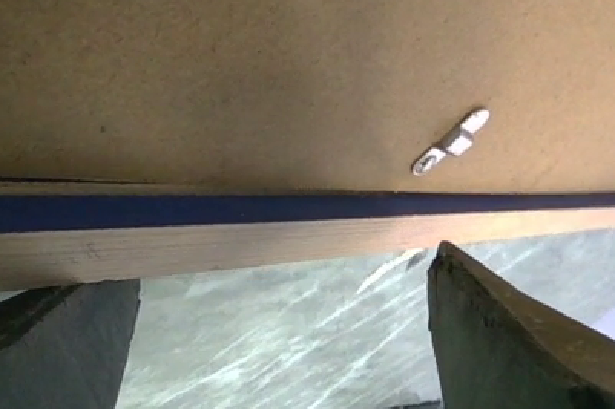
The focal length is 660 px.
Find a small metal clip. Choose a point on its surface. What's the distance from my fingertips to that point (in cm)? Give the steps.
Where the fingertips would meet: at (277, 249), depth ≈ 14.9 cm
Small metal clip: at (457, 140), depth ≈ 16.8 cm
Ahead = object depth − fingertip depth = 16.8 − 14.9 = 1.9 cm
Right of the fingertips ≈ 4.5 cm
Down from the fingertips ≈ -2.5 cm
Distance = √(ahead² + right² + down²) = √(1.9² + 4.5² + (-2.5)²) = 5.5 cm
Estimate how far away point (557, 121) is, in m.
0.20
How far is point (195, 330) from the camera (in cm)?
20.1
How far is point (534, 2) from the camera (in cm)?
14.0
